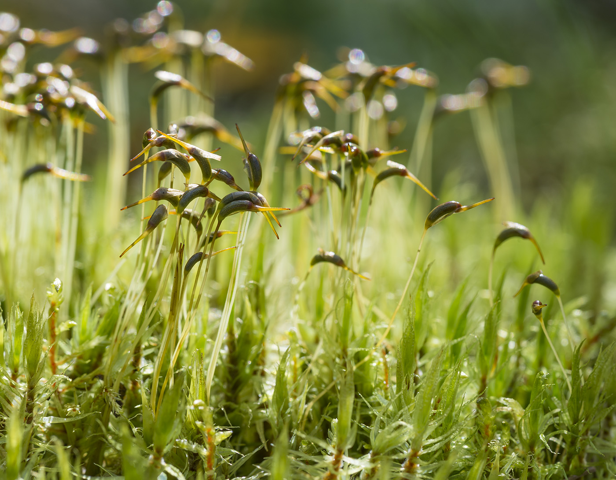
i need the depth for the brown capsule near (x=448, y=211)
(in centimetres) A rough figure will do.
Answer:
4 cm
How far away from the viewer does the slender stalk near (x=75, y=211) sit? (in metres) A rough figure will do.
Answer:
0.06 m
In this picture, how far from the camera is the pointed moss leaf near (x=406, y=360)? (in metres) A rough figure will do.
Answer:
0.05 m
